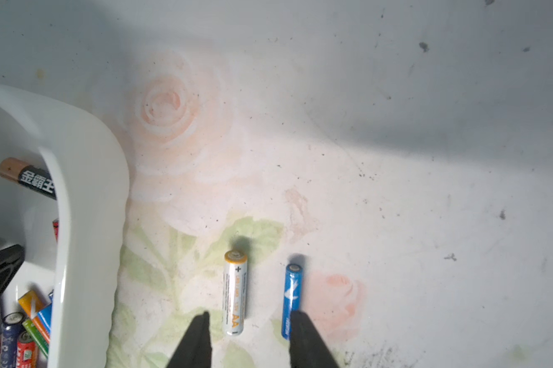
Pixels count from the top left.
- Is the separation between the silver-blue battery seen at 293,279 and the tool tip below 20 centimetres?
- Yes
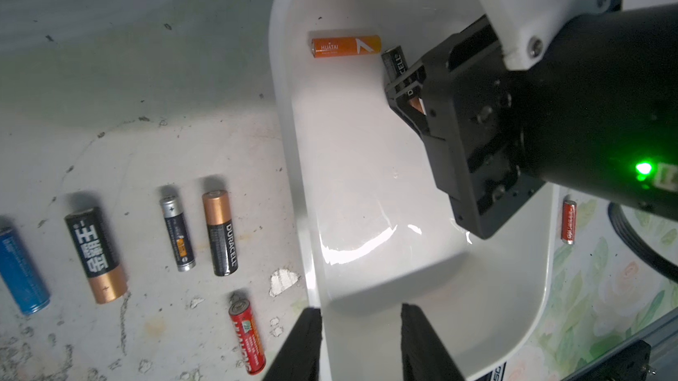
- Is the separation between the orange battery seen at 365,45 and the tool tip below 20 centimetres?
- Yes
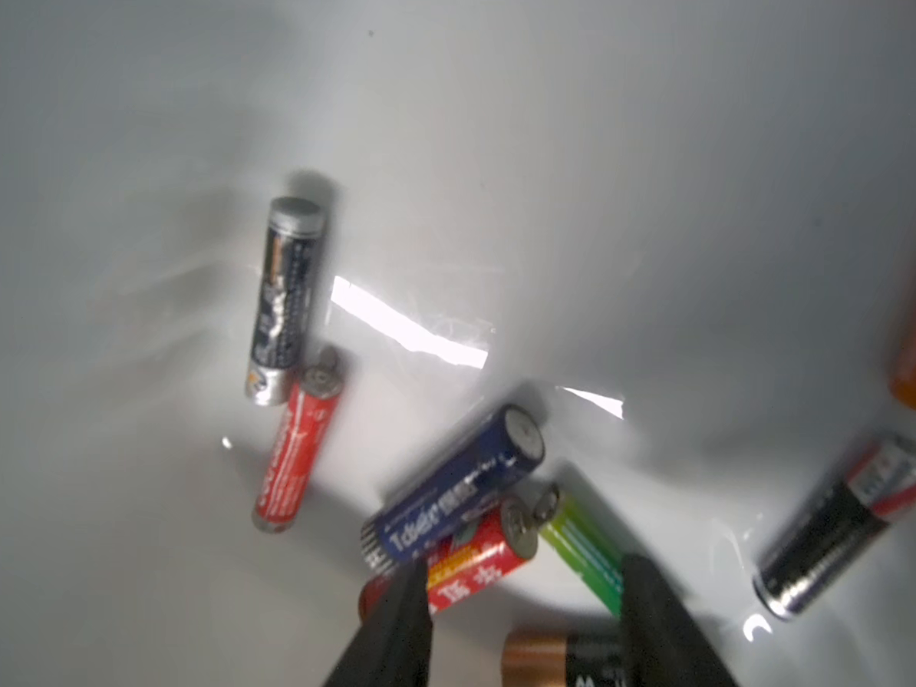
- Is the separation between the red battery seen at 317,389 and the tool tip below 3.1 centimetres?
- No
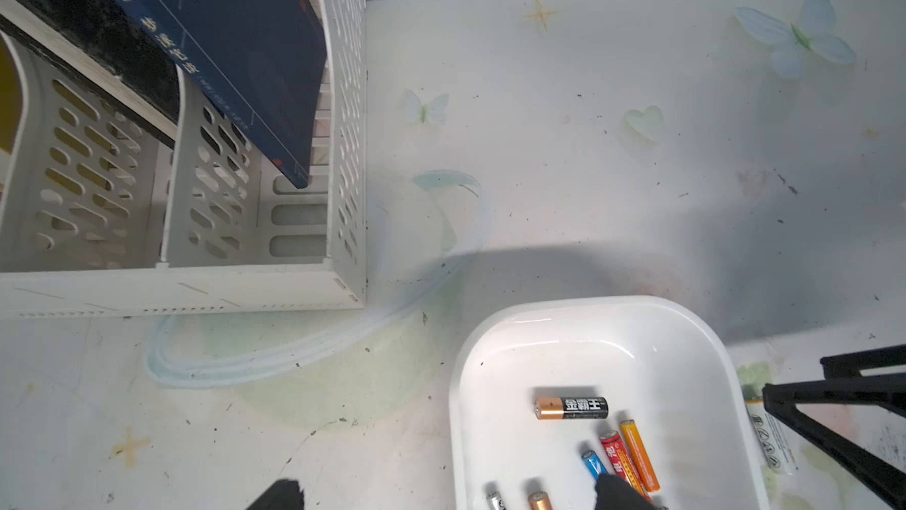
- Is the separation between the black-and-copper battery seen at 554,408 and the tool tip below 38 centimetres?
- Yes
